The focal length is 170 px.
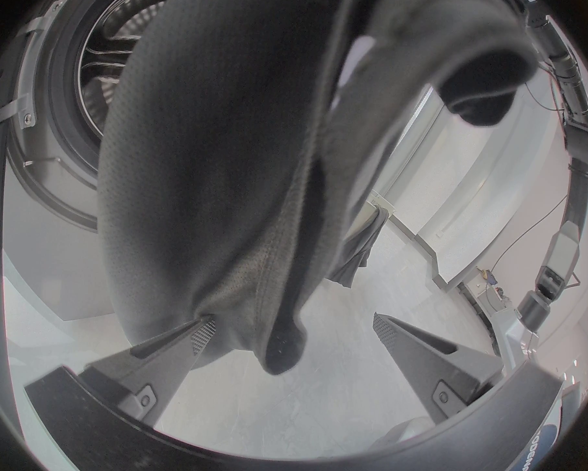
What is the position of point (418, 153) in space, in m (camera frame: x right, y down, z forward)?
(1.595, -1.031, 1.727)

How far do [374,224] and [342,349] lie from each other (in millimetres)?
414

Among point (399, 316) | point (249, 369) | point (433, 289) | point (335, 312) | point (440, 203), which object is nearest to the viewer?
point (249, 369)

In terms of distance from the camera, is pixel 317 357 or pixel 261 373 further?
pixel 317 357

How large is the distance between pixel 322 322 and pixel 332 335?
55 millimetres

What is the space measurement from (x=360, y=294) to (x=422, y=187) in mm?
1966

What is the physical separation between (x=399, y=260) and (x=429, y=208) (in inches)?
46.48

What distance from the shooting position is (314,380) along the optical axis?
1.194 feet

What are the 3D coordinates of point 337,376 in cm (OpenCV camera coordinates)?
(12.9, 40.8, 39.7)

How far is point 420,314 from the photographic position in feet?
2.725

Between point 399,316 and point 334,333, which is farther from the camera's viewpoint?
point 399,316

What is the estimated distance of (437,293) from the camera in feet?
4.028

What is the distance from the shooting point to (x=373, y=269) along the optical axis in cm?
94.7

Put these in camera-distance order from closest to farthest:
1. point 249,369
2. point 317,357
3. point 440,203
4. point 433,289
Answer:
point 249,369, point 317,357, point 433,289, point 440,203

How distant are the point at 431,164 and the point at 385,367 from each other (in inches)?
90.64

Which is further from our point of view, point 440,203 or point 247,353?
point 440,203

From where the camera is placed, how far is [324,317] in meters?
0.541

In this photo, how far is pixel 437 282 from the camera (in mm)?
1355

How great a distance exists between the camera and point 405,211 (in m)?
2.037

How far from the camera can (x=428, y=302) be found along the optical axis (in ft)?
3.285

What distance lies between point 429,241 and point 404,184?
0.933 metres

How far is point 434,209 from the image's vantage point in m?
1.809

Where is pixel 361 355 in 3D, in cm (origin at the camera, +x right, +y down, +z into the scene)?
(23.1, 41.0, 48.1)
